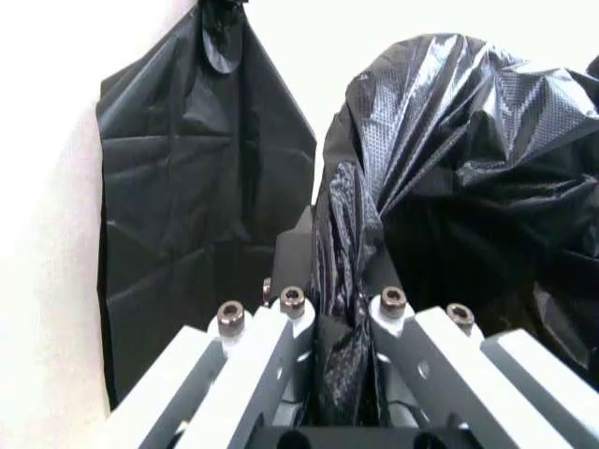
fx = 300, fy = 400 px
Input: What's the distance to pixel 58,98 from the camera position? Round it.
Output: 29 centimetres.
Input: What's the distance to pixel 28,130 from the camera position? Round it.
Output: 28 centimetres.
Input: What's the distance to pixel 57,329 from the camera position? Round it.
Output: 33 centimetres.
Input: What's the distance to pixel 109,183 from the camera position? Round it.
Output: 28 centimetres.
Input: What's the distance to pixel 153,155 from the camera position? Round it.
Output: 32 centimetres.
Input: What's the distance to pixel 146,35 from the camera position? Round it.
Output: 33 centimetres.
